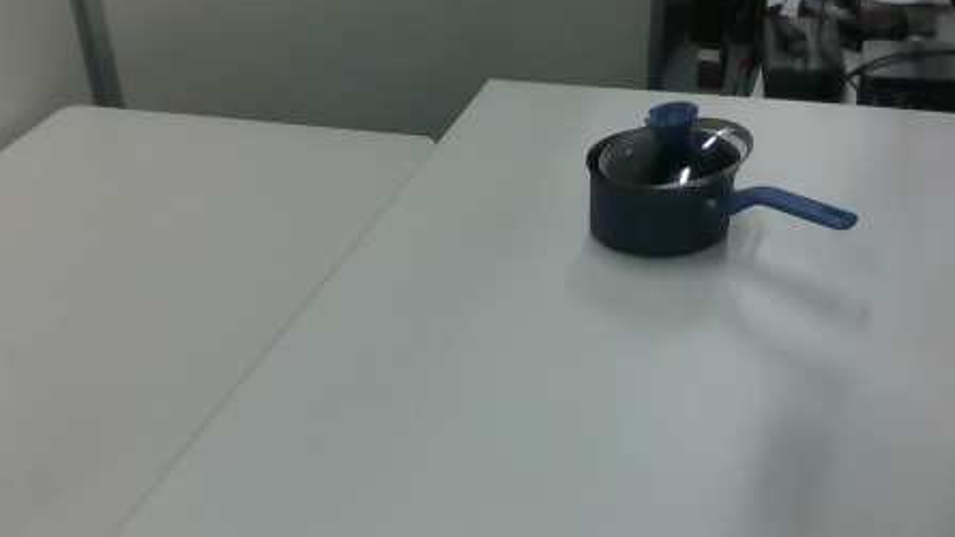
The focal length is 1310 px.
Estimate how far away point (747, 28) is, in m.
1.105
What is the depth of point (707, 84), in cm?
104.6
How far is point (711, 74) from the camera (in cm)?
103.9
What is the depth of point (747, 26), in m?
1.104
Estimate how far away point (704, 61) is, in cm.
103.3
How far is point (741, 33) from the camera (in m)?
1.110
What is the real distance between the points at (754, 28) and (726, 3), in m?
0.132
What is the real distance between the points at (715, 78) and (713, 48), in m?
0.025
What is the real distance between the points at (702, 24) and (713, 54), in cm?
3.2
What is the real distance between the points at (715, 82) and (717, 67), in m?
0.013
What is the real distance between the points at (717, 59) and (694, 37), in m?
0.032
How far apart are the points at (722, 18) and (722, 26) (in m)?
0.006
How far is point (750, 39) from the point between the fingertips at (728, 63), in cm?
4.4
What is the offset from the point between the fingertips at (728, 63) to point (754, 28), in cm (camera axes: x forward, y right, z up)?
1.7, 2.6, 3.4
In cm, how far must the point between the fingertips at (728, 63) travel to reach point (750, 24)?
4.7
